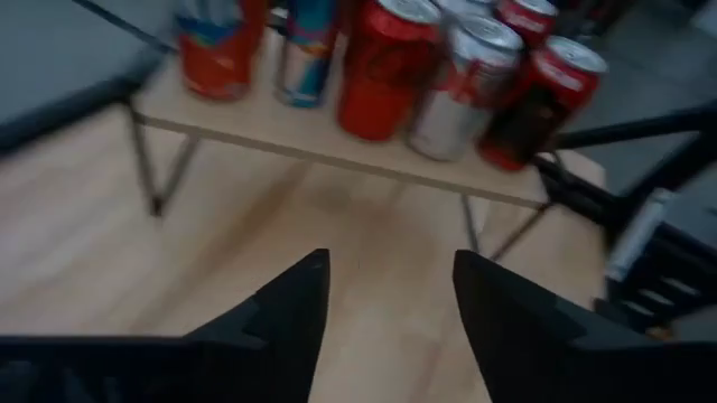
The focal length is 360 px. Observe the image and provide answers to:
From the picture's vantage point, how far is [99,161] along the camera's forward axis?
1.432 feet

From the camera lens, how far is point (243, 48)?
300 millimetres

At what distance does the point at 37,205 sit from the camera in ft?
1.255

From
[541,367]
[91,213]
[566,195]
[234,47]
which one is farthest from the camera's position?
[566,195]

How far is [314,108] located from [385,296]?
22.6 centimetres

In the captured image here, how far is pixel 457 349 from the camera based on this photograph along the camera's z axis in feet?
1.334

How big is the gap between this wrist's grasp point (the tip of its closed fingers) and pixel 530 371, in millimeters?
49

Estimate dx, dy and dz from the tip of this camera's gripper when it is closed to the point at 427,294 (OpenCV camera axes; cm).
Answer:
(7.1, 9.1, 33.2)

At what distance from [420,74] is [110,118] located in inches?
16.85

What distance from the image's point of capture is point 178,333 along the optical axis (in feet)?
1.120

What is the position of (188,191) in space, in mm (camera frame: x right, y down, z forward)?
(-211, -16, 444)

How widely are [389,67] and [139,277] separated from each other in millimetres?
317

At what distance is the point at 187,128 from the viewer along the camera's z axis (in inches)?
12.33

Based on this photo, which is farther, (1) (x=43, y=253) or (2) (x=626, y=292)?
(2) (x=626, y=292)

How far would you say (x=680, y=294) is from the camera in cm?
61.6

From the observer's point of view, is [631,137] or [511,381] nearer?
[511,381]

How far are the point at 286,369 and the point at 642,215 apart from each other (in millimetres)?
654

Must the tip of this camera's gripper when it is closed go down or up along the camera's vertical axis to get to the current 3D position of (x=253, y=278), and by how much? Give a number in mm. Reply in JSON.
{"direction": "down", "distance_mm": 61}

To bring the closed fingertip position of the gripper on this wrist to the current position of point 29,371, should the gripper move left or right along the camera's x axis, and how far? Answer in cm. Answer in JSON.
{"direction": "left", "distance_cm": 4.2}

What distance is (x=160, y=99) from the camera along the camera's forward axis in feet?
1.047

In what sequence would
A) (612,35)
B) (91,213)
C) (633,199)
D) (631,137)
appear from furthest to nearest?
(612,35)
(633,199)
(631,137)
(91,213)

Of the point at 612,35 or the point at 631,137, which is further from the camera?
the point at 612,35

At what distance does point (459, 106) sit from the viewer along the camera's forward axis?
1.034 feet

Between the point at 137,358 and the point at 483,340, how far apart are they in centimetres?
7.5

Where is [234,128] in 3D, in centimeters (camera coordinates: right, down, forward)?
(-11.3, -6.9, 32.4)

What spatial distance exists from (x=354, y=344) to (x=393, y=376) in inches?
2.01

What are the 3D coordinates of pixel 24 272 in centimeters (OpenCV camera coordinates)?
(-31.8, 6.4, 33.9)
